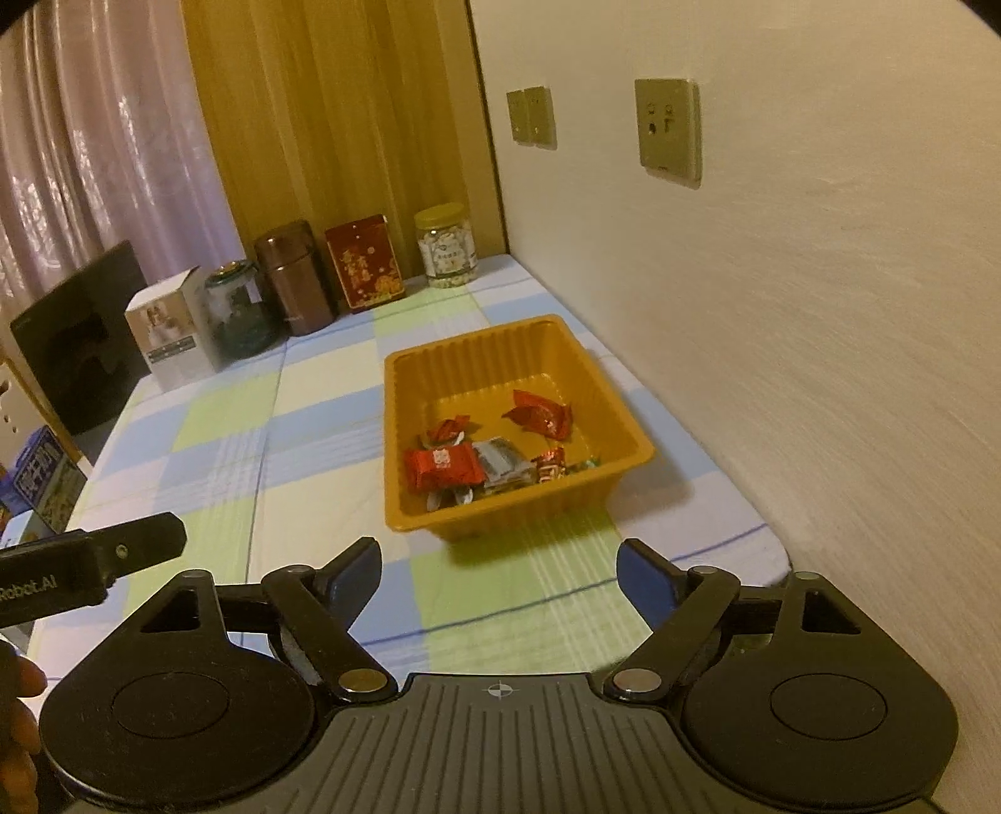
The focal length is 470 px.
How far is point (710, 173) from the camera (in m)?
0.291
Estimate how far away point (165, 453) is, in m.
0.586
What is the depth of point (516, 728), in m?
0.049
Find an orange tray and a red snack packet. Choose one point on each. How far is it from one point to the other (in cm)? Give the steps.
Orange tray: pixel (467, 374), depth ≈ 55.6 cm
Red snack packet: pixel (537, 414), depth ≈ 47.6 cm
Difference across the image ≈ 9.1 cm
Depth difference = 55.6 - 47.6 = 8.0 cm
Straight-line distance = √(difference across the image² + depth difference²) = √(9.1² + 8.0²) = 12.1 cm
